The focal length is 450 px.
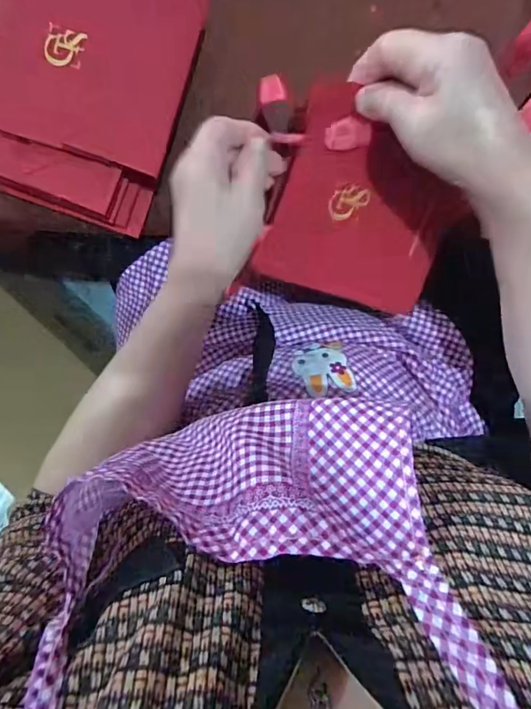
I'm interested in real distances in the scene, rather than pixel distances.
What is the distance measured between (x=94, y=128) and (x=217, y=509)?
274mm

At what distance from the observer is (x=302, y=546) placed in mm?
191

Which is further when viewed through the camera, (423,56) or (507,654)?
(423,56)

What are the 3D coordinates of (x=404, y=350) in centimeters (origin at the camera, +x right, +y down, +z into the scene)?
(12.1, -0.5, 40.4)

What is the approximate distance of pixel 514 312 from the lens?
1.022 feet

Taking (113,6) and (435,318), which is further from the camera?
(435,318)

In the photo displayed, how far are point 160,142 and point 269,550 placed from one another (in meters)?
0.28

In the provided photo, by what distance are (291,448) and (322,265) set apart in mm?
170

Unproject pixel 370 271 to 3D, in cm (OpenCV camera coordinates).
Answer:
(8.3, -6.8, 36.2)

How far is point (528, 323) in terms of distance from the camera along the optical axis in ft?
1.01

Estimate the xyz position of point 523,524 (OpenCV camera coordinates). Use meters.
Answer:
(0.126, 0.082, 0.234)

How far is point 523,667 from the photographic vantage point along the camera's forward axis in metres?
0.17

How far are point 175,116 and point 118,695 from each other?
33.1 centimetres

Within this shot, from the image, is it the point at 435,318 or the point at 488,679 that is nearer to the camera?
the point at 488,679

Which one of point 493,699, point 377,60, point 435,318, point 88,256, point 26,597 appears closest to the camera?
point 493,699

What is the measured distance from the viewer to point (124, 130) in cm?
31.5

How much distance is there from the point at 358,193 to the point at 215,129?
0.378 ft

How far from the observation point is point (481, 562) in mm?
210

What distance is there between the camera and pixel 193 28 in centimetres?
30.2

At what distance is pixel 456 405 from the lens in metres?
0.39

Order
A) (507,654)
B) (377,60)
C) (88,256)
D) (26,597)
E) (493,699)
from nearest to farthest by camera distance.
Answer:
(493,699)
(507,654)
(26,597)
(377,60)
(88,256)

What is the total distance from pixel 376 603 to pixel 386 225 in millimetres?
259

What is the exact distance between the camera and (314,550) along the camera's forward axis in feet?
0.62
